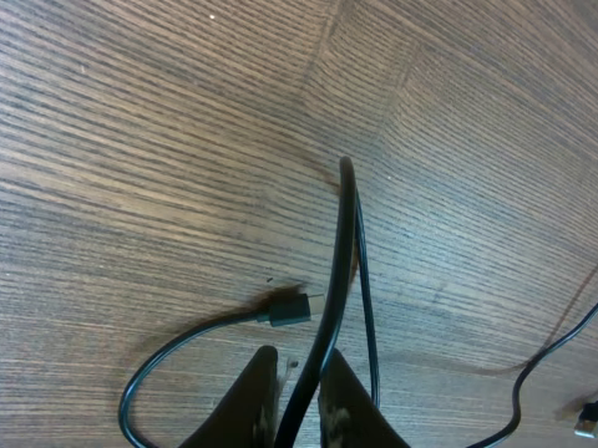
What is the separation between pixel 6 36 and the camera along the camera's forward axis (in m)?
0.106

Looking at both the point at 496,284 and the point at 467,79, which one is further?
the point at 496,284

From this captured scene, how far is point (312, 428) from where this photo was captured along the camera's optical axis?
0.604 ft

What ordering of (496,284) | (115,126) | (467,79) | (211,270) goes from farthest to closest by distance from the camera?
(496,284)
(467,79)
(211,270)
(115,126)

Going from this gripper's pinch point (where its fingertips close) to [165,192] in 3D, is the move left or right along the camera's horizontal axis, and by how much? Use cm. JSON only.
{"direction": "left", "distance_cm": 4.4}

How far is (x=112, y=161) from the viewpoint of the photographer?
124 mm

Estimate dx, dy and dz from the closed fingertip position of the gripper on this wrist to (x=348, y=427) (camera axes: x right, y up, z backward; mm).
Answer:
(7, 4, 36)

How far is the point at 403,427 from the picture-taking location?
0.210 meters

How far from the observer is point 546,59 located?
0.185m

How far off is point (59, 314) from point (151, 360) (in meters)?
0.035

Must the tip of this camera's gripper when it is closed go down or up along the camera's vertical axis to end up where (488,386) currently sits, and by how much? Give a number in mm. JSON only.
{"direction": "down", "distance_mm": 60}

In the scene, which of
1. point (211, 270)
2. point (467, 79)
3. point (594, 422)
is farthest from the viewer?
point (594, 422)

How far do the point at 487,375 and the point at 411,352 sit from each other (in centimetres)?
6.5

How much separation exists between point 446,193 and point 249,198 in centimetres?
9.1

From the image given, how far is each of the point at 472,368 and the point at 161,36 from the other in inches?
8.60

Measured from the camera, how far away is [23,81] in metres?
0.110

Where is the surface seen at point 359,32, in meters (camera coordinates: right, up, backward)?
(0.022, 0.069, -0.145)

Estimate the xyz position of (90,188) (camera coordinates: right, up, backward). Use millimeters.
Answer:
(-64, 11, -123)

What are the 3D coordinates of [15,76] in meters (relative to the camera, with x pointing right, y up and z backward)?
(-0.077, 0.040, -0.109)

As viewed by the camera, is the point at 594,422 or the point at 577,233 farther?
the point at 594,422

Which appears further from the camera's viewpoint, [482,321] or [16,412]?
[482,321]

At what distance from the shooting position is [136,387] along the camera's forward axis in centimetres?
14.4

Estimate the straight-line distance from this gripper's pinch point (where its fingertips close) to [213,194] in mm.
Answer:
69

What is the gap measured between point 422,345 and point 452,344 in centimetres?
2.0

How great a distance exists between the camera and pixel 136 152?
12.6 centimetres

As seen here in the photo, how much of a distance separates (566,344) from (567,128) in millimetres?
140

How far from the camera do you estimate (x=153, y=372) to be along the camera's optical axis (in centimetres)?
14.7
